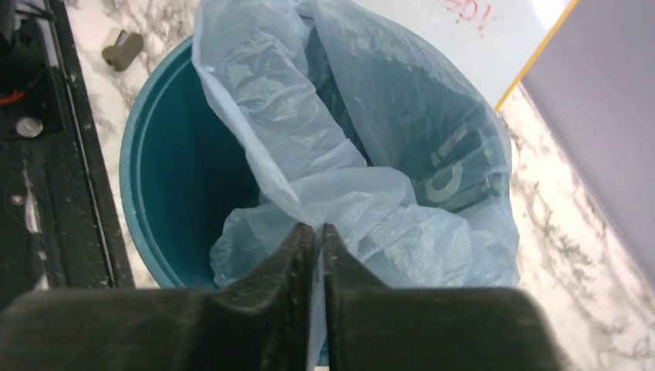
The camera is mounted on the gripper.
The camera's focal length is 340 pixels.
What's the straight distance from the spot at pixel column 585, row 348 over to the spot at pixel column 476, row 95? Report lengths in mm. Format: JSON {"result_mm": 473}
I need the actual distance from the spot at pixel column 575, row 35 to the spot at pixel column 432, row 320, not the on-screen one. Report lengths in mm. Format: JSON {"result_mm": 682}
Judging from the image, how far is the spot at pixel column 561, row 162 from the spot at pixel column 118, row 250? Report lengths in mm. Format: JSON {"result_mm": 710}
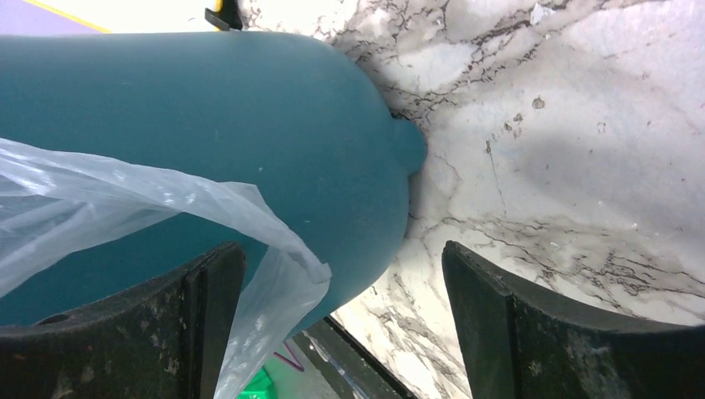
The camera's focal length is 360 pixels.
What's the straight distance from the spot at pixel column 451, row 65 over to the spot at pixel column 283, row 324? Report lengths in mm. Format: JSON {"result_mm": 160}
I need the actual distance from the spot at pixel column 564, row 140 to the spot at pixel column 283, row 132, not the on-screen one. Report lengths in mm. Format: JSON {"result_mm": 128}
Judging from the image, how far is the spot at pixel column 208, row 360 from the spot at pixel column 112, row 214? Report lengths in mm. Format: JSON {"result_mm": 59}
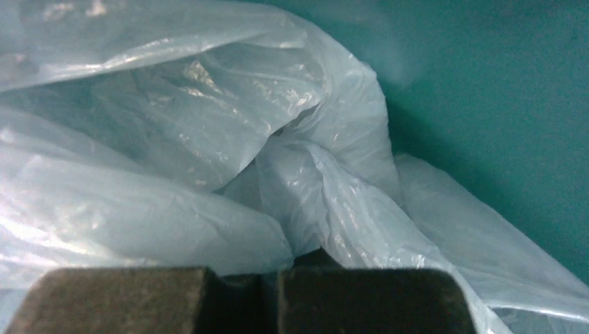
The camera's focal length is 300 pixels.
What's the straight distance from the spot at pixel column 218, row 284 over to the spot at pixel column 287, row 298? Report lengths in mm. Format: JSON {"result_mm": 11}
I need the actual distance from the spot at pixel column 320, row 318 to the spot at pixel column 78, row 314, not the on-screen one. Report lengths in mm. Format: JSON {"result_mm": 25}
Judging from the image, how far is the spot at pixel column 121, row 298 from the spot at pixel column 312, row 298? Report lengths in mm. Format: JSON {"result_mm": 20}
